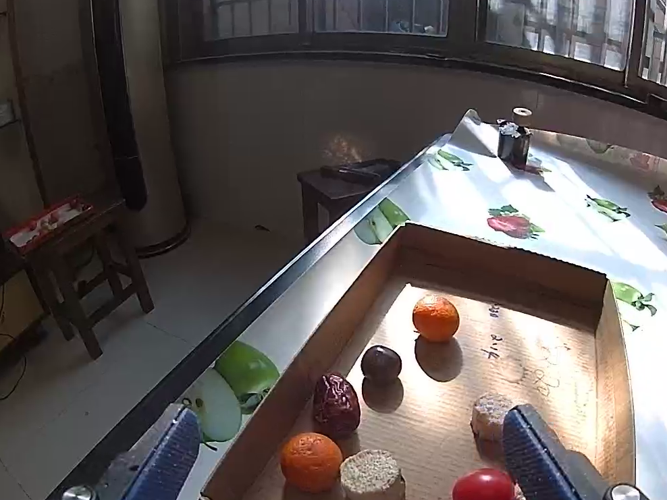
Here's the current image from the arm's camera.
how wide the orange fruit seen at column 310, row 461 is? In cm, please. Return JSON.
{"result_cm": 3.2}
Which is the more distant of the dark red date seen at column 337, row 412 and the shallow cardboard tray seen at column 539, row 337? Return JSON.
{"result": "shallow cardboard tray"}
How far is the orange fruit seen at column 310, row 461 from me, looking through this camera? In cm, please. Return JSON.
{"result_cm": 20.2}
